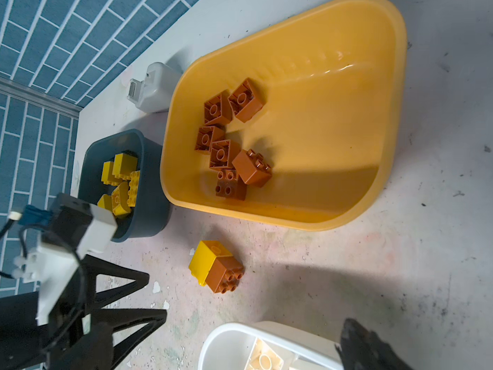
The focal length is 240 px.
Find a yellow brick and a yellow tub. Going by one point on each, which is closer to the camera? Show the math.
Yellow brick: at (210, 250), depth ~ 27.7 cm
Yellow tub: at (323, 63), depth ~ 23.8 cm
Depths: 23.8 < 27.7
Answer: yellow tub
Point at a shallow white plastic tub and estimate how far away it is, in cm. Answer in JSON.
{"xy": [227, 348], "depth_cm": 23.3}
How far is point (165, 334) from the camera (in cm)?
35.5
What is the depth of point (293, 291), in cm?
23.7
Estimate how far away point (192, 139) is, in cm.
32.6
